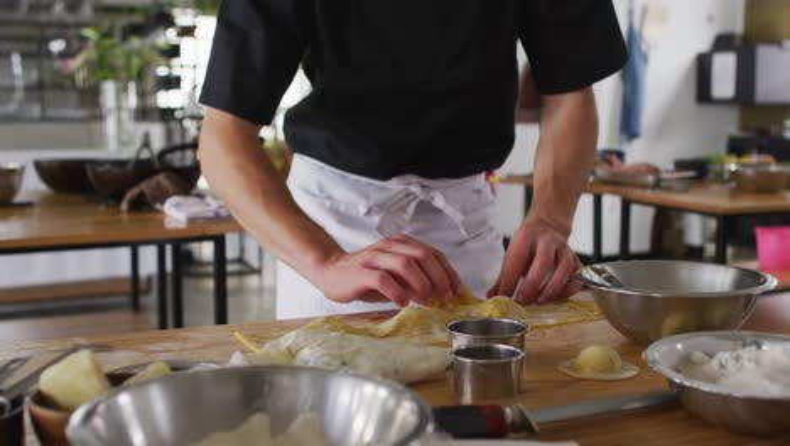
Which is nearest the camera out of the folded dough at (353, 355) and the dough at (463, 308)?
folded dough
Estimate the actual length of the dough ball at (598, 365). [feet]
0.3
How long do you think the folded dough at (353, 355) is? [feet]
0.8
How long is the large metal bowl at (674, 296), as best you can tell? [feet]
0.7
